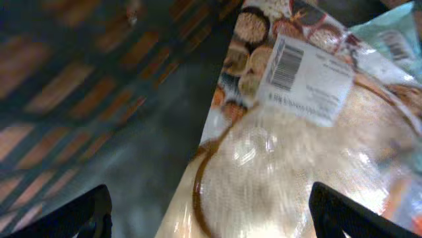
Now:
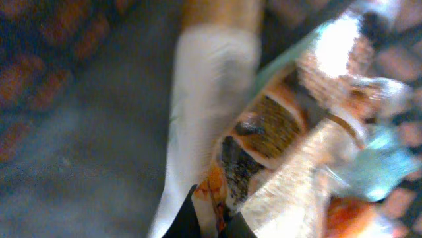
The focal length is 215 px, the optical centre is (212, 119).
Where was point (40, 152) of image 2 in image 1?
[174, 91]
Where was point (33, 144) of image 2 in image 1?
[171, 84]
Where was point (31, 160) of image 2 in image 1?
[167, 96]
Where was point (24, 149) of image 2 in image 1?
[165, 86]
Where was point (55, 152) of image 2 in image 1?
[183, 93]
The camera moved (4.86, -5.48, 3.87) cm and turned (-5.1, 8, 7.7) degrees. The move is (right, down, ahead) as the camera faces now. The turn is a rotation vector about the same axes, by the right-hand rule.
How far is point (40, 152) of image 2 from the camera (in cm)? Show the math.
Same point in image 1: (174, 91)
Lens distortion: small
With the camera's turn undone = (174, 91) rotated by (5.1, -8, -7.7) degrees = (136, 78)
Shift in x = 136 − 40 = 96 px
Pixels from centre = 136 − 212 = -76 px
Depth = (focal length × move right − pixels from centre × move ahead) / shift = (215 × 4.86 − (-76) × 3.87) / 96 = (1044.9 − (-294.12)) / 96 = 1339.02 / 96 = 13.9 cm
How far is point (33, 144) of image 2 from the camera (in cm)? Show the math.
Same point in image 1: (171, 84)
Lens distortion: small
With the camera's turn undone = (171, 84) rotated by (5.1, -8, -7.7) degrees = (132, 71)
Shift in x = 132 − 33 = 99 px
Pixels from centre = 132 − 212 = -80 px
Depth = (focal length × move right − pixels from centre × move ahead) / shift = (215 × 4.86 − (-80) × 3.87) / 99 = (1044.9 − (-309.6)) / 99 = 1354.5 / 99 = 13.7 cm
